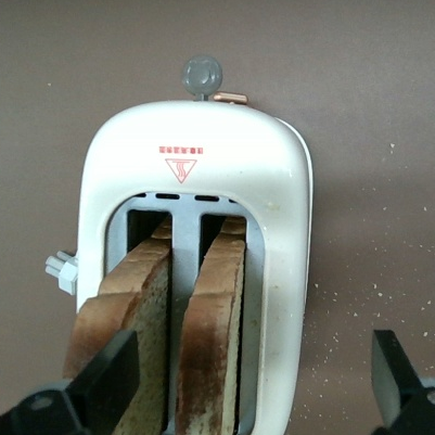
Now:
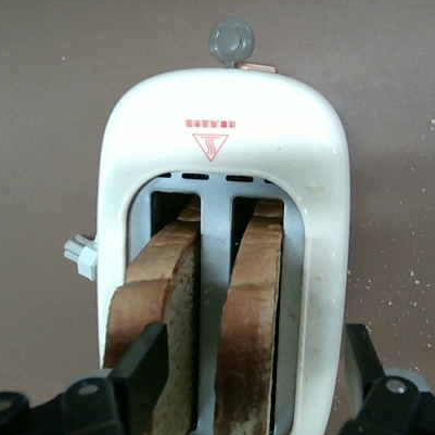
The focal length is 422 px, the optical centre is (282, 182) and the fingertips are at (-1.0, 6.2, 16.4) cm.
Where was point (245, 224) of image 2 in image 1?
[211, 240]
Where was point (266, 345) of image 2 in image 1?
[222, 346]
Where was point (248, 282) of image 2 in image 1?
[209, 291]
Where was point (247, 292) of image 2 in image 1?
[207, 300]
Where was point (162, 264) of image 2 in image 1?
[133, 278]
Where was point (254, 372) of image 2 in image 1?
[210, 369]
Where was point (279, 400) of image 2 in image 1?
[243, 400]
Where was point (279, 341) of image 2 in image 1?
[242, 345]
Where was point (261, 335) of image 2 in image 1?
[217, 337]
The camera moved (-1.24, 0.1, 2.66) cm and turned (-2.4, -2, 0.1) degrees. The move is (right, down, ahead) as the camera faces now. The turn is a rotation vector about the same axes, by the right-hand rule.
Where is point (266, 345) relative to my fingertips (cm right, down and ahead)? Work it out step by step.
Same point in image 1: (222, 346)
Lens distortion: small
Corrected for the turn = (222, 346) rotated by (2.4, 2, -0.1) degrees = (238, 325)
Parallax in x = 238 - 266 = -28 px
Pixels from centre = 238 - 282 = -44 px
Depth = (focal length * move right - pixels from centre * move ahead) / parallax = (422 * (-1.24) - (-44) * 2.66) / (-28) = (-523.28 - (-117.04)) / (-28) = -406.24 / (-28) = 14.5 cm
Right of the camera = (x - centre x) * depth / focal length = (266 - 282) * 14.5 / 422 = -0.5 cm
Down from the camera = (y - centre y) * depth / focal length = (345 - 182) * 14.5 / 422 = 5.6 cm
Offset = (right, down, depth) - fingertips = (-0.5, 5.6, 14.5) - (-1.0, 6.2, 16.4) = (0.5, -0.6, -1.9) cm
Would closing now pinch that exact spot? yes
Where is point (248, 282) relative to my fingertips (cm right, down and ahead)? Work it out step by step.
Same point in image 1: (209, 291)
Lens distortion: small
Corrected for the turn = (209, 291) rotated by (2.4, 2, -0.1) degrees = (225, 272)
Parallax in x = 225 - 248 = -23 px
Pixels from centre = 225 - 282 = -57 px
Depth = (focal length * move right - pixels from centre * move ahead) / parallax = (422 * (-1.24) - (-57) * 2.66) / (-23) = (-523.28 - (-151.62)) / (-23) = -371.66 / (-23) = 16.2 cm
Right of the camera = (x - centre x) * depth / focal length = (248 - 282) * 16.2 / 422 = -1.3 cm
Down from the camera = (y - centre y) * depth / focal length = (282 - 182) * 16.2 / 422 = 3.8 cm
Offset = (right, down, depth) - fingertips = (-1.3, 3.8, 16.2) - (-1.0, 6.2, 16.4) = (-0.3, -2.4, -0.2) cm
Would closing now pinch that exact spot? no
